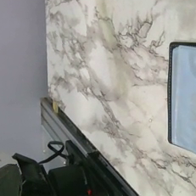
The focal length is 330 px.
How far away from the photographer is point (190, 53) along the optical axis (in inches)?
11.42

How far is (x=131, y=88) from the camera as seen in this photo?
16.58 inches

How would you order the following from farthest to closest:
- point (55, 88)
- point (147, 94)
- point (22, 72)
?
1. point (22, 72)
2. point (55, 88)
3. point (147, 94)

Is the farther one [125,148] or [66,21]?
[66,21]

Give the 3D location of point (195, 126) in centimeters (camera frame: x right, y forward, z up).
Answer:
(8.8, 29.3, -2.6)

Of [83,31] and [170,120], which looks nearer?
[170,120]

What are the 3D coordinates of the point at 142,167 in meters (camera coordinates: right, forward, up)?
(0.057, 0.420, -0.089)

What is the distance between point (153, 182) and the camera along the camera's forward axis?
39.7cm

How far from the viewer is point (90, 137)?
573mm

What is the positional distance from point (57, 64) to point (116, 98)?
0.257m

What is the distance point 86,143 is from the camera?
60.0 centimetres

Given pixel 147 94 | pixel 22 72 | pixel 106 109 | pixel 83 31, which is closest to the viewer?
pixel 147 94

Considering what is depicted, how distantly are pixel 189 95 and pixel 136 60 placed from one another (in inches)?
4.69

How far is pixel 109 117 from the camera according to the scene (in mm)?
492

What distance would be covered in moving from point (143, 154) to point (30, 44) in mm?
456

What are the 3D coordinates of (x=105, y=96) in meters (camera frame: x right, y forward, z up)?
(0.012, 0.493, 0.002)

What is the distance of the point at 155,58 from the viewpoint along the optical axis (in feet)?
1.189

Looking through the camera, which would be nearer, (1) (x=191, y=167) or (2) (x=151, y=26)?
(1) (x=191, y=167)

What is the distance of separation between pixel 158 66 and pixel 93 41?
0.171 meters

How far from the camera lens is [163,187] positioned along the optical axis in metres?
0.378

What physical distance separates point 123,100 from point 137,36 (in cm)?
9.0

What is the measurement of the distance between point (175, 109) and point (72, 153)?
363 millimetres

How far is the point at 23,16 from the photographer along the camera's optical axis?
743 mm
